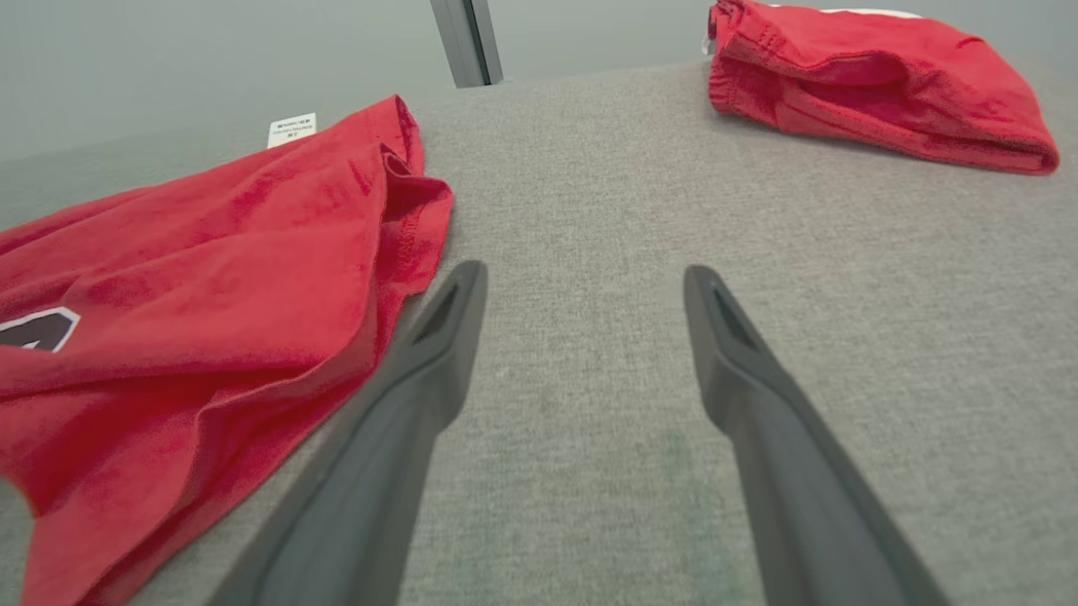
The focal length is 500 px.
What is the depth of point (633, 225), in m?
0.202
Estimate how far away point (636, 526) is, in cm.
12.2
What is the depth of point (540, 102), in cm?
31.5
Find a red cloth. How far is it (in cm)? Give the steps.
Location: (878, 79)
Endpoints: (714, 57), (1037, 105)
Apparent size = √((1037 - 714)² + (105 - 57)²) = 327 px
True size ≈ 14.0 cm
Distance = focal length × true size / apparent size = 500 × 14.0 / 327 = 21.4 cm
